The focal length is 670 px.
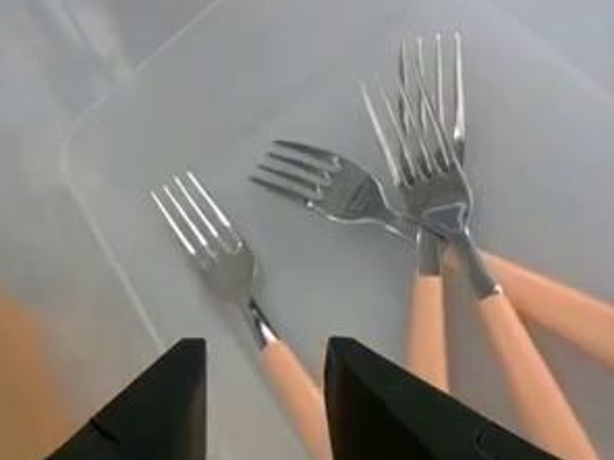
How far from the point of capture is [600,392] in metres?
0.229

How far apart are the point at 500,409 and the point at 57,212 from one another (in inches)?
8.85

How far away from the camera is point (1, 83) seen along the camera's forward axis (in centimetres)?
38.1

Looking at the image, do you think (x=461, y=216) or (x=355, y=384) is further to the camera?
(x=461, y=216)

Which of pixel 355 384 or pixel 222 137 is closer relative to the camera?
pixel 355 384

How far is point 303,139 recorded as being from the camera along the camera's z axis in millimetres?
300

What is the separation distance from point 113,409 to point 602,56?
0.827ft

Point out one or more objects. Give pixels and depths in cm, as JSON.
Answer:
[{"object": "orange-handled forks", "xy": [469, 251], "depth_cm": 24.9}]

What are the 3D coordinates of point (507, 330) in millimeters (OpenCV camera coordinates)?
(65, 33, 232)

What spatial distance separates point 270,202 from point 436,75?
0.086 metres

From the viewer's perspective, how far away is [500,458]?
7.1 centimetres

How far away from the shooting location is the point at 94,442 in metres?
0.066

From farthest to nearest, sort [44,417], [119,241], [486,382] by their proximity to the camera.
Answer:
[119,241], [44,417], [486,382]

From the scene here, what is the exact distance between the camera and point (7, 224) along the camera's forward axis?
1.113 ft

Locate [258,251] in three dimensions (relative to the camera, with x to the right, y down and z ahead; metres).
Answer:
(-0.021, 0.009, 0.286)

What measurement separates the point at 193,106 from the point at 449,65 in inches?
4.64

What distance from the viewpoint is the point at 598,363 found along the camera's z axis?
230 mm

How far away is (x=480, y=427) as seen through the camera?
0.078 m
